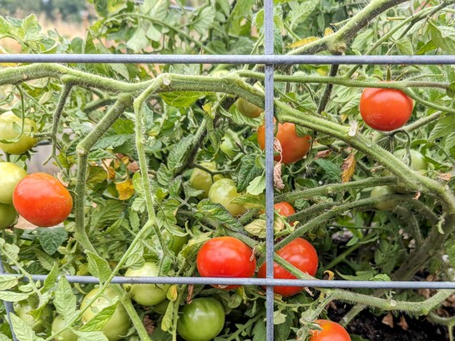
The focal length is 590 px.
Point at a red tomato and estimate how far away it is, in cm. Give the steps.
Pixel: (42, 200)
Endpoints: (15, 187), (69, 213)
Size in pixels = √((69 − 15)² + (213 − 187)²) = 60 px
True size ≈ 5.9 cm
Distance = focal length × true size ÷ size in pixels = 590 × 5.9 ÷ 60 = 58.0 cm
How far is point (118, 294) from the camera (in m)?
0.611
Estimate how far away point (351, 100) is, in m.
0.627
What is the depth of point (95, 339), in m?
0.524
